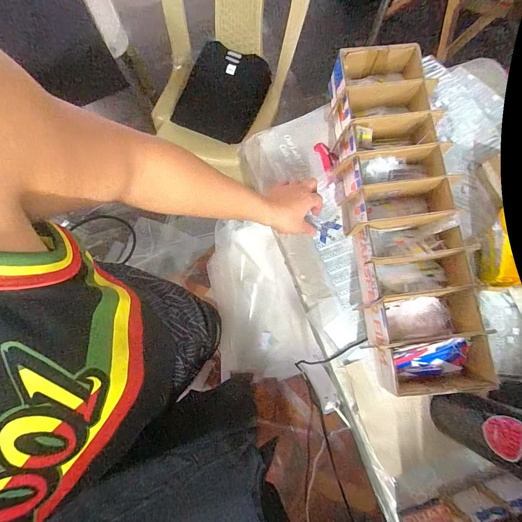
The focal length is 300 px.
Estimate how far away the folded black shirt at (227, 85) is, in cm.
104.2
